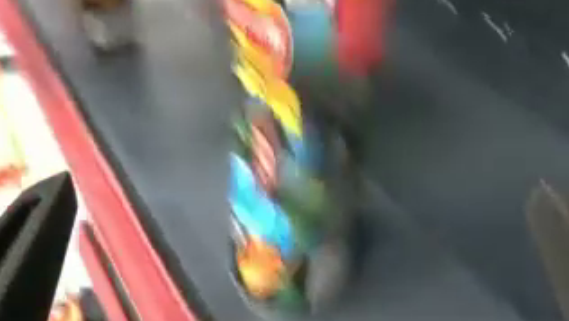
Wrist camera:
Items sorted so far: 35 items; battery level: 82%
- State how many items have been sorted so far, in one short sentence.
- So far, 35 items have been sorted.
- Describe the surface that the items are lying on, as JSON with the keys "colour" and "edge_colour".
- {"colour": "dark grey", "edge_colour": "red"}
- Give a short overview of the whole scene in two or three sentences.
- A blurry view shows a brightly coloured, multicoloured item on a dark grey surface. A red edge runs along the left side, and dark gripper parts show at the left and right of the view.
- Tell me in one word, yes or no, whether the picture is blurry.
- Yes
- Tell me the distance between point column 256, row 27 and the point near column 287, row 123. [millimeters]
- 41 millimetres.
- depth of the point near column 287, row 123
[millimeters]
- 242 millimetres.
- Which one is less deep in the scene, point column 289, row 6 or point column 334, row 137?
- Point column 289, row 6.
